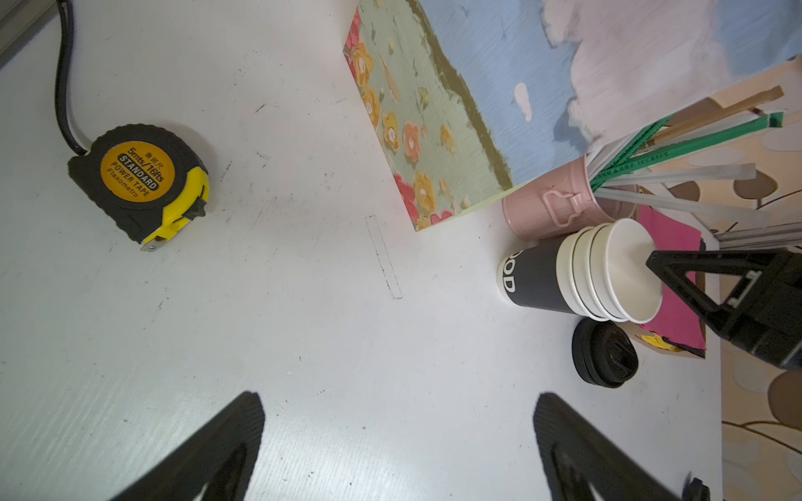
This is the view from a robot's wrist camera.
**Question:** need to line the fingers up with the pink cup located at (555, 206), which way, left or right?
**Answer:** right

**Question:** need to line the fingers up with the tape measure located at (140, 173), which way, left or right?
**Answer:** left

**Question:** Which way, up or down in the wrist camera picture, should the jaws move so they point straight at the tape measure located at (140, 173)?
**Answer:** up

